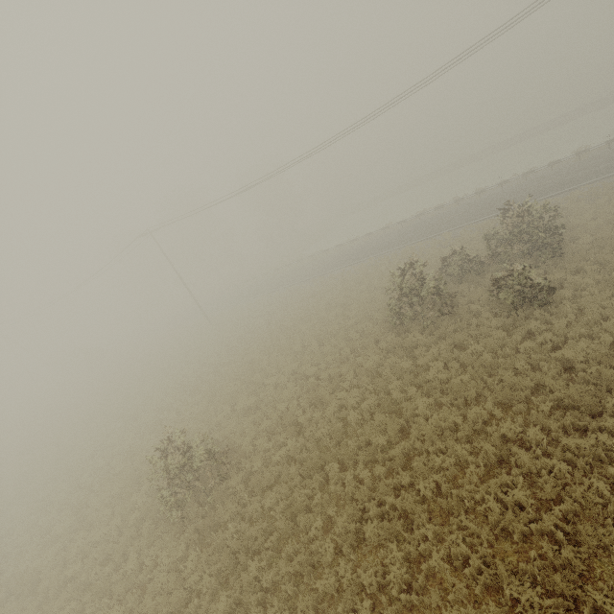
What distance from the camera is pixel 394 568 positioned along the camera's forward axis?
7086 millimetres

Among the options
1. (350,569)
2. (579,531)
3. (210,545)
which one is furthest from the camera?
(210,545)

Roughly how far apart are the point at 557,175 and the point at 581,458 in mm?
28229

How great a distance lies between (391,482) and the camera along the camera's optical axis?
929cm

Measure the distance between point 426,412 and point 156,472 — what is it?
1039 cm

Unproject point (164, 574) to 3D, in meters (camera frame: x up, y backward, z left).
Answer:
(-8.55, -9.82, 4.56)

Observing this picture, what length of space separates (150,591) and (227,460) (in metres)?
4.48

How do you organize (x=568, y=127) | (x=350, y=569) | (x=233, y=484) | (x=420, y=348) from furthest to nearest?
(x=568, y=127) → (x=420, y=348) → (x=233, y=484) → (x=350, y=569)

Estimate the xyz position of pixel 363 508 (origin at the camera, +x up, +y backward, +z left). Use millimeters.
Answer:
(-5961, -9062, -1657)

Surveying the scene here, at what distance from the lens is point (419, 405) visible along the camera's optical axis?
10.9m

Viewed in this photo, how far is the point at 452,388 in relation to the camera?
10836mm

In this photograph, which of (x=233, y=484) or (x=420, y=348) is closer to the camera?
(x=233, y=484)

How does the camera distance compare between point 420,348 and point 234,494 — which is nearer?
point 234,494

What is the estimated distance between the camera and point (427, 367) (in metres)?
13.1

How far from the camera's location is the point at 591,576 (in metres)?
6.00

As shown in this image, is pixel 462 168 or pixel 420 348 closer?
pixel 420 348

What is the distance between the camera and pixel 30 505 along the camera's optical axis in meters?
17.9

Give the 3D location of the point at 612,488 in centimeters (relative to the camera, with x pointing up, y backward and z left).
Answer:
(-393, -664, -661)
